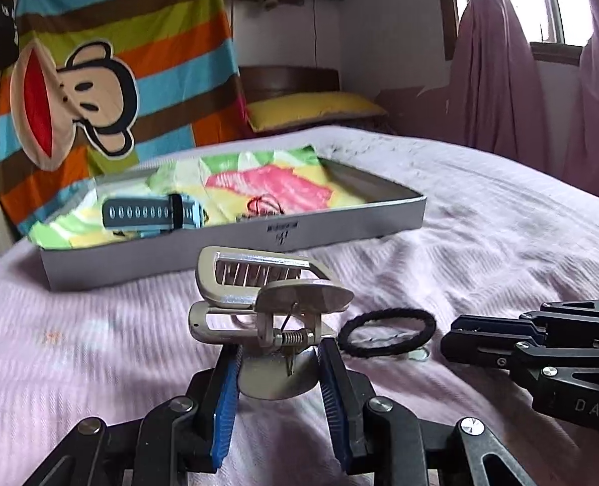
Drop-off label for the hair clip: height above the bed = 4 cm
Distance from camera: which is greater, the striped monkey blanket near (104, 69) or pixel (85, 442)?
the striped monkey blanket near (104, 69)
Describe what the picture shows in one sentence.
A gripper holds a metallic hair clip above a bed with a pale sheet, with a black hair tie and a shallow grey box holding a watch nearby.
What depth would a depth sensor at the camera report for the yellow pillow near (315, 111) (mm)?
~1289 mm
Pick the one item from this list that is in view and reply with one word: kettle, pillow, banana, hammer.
Pillow
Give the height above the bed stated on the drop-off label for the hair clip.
4 cm
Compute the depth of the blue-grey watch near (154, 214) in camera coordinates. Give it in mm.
~170 mm
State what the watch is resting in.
A shallow grey box
